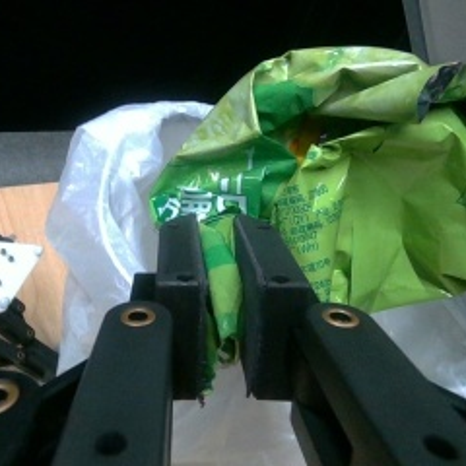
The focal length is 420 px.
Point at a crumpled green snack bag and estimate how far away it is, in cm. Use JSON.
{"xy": [385, 185], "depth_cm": 11.5}
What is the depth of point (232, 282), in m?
0.092
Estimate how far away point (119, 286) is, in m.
0.159
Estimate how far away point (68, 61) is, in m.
1.223
